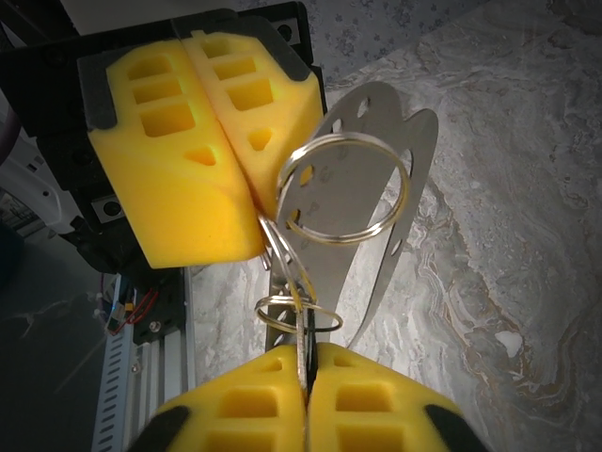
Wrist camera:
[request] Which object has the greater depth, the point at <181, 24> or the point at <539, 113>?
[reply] the point at <539, 113>
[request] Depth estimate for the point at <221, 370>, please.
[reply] 386 mm
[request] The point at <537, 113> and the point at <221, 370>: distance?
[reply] 470 mm
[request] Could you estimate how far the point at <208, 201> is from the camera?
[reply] 66 mm
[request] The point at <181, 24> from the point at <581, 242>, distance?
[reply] 366 mm
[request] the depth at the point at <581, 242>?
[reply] 325 mm
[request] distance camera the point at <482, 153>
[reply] 433 mm
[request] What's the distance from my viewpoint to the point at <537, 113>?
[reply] 437 mm
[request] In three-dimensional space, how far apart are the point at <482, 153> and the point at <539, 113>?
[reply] 87 mm
